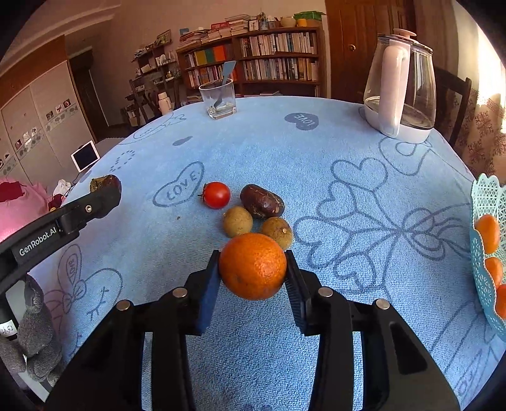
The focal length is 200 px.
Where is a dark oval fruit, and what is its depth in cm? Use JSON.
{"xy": [262, 201], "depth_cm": 15.8}
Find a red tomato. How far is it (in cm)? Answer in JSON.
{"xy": [217, 194], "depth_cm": 18.6}
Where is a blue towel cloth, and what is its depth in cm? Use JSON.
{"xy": [284, 151], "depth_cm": 24.7}
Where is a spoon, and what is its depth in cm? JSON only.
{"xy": [229, 69], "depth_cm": 28.6}
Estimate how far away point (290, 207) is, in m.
0.184
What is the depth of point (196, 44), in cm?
149.1
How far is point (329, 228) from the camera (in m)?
0.160
